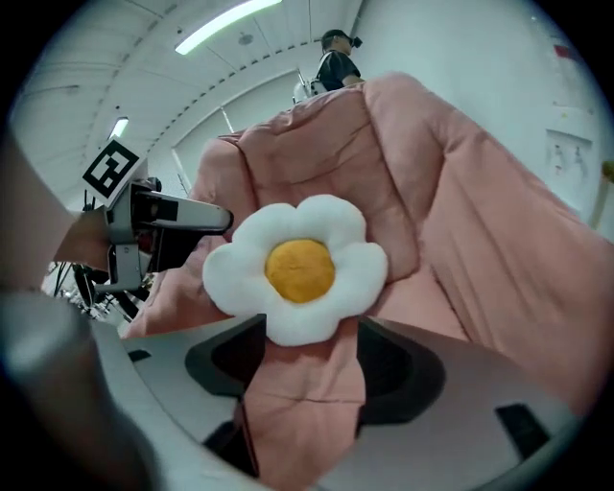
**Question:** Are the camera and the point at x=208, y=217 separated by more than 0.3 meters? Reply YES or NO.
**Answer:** NO

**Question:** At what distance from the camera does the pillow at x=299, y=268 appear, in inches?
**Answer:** 9.6 inches

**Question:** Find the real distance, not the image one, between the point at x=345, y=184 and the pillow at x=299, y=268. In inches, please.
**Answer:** 8.6 inches

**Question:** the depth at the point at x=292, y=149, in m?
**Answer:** 0.315 meters

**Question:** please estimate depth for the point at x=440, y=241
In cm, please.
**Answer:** 17.7 centimeters

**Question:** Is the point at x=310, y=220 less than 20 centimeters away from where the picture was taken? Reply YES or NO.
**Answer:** NO

